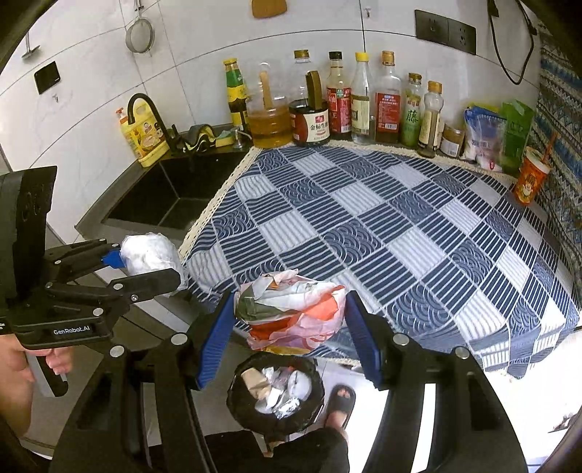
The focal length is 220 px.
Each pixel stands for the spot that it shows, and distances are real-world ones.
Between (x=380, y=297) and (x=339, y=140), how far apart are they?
439 millimetres

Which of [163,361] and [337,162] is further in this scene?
[337,162]

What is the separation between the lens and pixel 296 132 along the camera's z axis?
0.513 m

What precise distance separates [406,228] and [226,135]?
0.567 m

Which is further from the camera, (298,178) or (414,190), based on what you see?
(298,178)

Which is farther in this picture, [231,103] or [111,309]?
[231,103]

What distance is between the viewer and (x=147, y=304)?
0.822 metres

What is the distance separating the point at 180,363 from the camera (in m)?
0.063

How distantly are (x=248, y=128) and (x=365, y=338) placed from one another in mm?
645

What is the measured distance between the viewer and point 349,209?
372 millimetres

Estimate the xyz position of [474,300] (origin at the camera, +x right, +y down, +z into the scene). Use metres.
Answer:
(0.264, 0.084, 0.227)

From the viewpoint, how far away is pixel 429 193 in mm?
371

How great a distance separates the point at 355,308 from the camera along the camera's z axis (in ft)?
0.315

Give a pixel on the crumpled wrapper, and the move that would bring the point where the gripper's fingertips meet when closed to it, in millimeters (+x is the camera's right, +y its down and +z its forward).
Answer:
(291,313), offset (0, -3, -29)

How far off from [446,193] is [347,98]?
318mm

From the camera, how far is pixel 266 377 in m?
0.540

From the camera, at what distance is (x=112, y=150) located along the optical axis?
54.5 centimetres

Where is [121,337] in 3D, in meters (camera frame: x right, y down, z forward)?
(-0.700, 0.405, 0.679)
